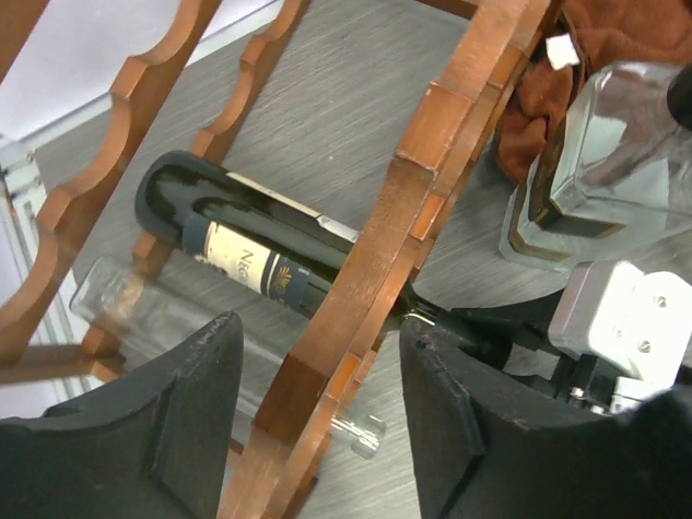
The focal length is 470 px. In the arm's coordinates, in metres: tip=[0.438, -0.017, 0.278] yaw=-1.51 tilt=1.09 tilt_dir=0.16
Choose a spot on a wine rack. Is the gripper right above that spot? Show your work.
Wine rack: pixel (331, 355)
Where the gripper would land: (322, 323)
Offset right in the picture ~ 0.004 m
Offset up in the picture ~ -0.010 m
Picture right, in the arm's axes = (cos(yaw), sin(yaw)) = (cos(-1.51), sin(-1.51)) = (0.061, -0.998)
Picture up, in the arm's axes = (-sin(yaw), cos(yaw)) = (0.998, 0.061)
Move = offset right * picture right + offset up * picture up = 0.004 * (0.061, -0.998) + (-0.010) * (0.998, 0.061) = (-0.010, -0.005) m
New position = tip + move = (0.438, -0.017) + (-0.010, -0.005) = (0.428, -0.022) m
Length of the move = sqrt((-0.010)**2 + (-0.005)**2) = 0.011 m
Lined up (within 0.02 m)? 0.011 < 0.02, so yes
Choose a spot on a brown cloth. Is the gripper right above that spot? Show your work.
Brown cloth: pixel (663, 32)
Where the gripper would land: (322, 323)
Offset right in the picture ~ 0.219 m
Offset up in the picture ~ 0.227 m
Picture right, in the arm's axes = (cos(yaw), sin(yaw)) = (cos(-1.51), sin(-1.51)) = (0.061, -0.998)
Picture up, in the arm's axes = (-sin(yaw), cos(yaw)) = (0.998, 0.061)
Move = offset right * picture right + offset up * picture up = 0.219 * (0.061, -0.998) + 0.227 * (0.998, 0.061) = (0.240, -0.205) m
New position = tip + move = (0.438, -0.017) + (0.240, -0.205) = (0.678, -0.222) m
Length of the move = sqrt(0.240**2 + (-0.205)**2) = 0.316 m
Lined up (within 0.02 m)? 0.316 >= 0.02, so no
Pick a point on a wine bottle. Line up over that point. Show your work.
Wine bottle: pixel (637, 169)
Where the gripper would land: (322, 323)
Offset right in the picture ~ 0.123 m
Offset up in the picture ~ 0.066 m
Picture right, in the arm's axes = (cos(yaw), sin(yaw)) = (cos(-1.51), sin(-1.51)) = (0.061, -0.998)
Picture up, in the arm's axes = (-sin(yaw), cos(yaw)) = (0.998, 0.061)
Move = offset right * picture right + offset up * picture up = 0.123 * (0.061, -0.998) + 0.066 * (0.998, 0.061) = (0.073, -0.119) m
New position = tip + move = (0.438, -0.017) + (0.073, -0.119) = (0.511, -0.136) m
Length of the move = sqrt(0.073**2 + (-0.119)**2) = 0.140 m
Lined up already (within 0.02 m)? 0.140 >= 0.02, so no
